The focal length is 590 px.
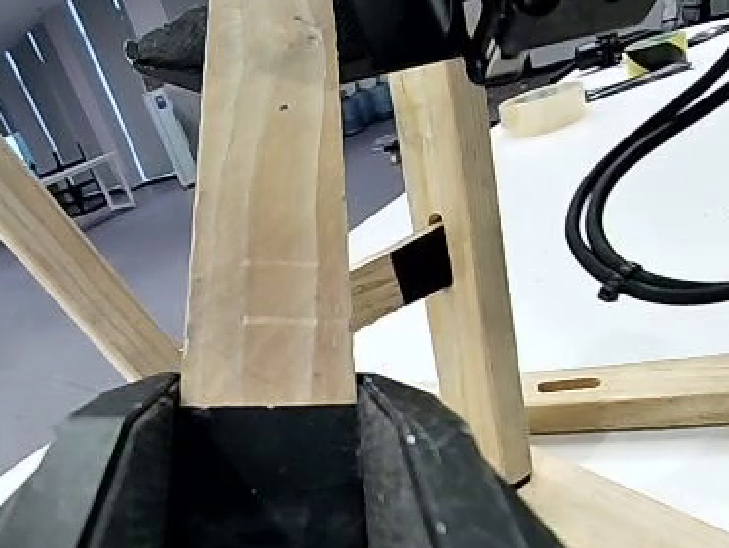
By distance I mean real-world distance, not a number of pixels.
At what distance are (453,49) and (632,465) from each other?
8.50 inches

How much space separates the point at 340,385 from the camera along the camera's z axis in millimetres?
93

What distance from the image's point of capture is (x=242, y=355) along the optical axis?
0.310ft

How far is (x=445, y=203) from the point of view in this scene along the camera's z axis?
0.248 meters

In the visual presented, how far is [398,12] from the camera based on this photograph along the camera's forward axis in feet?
0.610

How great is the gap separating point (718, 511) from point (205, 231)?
0.840ft

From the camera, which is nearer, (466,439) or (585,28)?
(466,439)

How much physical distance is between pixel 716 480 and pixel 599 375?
7.4 centimetres

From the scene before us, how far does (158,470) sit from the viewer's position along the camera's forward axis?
7.3cm

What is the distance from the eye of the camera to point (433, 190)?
9.80 inches

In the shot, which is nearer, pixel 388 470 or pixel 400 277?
pixel 388 470

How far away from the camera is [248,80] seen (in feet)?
0.420

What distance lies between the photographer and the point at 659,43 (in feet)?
3.352

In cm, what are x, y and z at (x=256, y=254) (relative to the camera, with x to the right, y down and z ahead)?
(-2.0, -0.4, 10.7)

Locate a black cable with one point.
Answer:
[591, 211]

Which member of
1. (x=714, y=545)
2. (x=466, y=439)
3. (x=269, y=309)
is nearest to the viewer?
(x=466, y=439)

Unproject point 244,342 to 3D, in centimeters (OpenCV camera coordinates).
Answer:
(-2.0, 1.1, 9.6)

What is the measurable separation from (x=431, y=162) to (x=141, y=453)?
0.198m
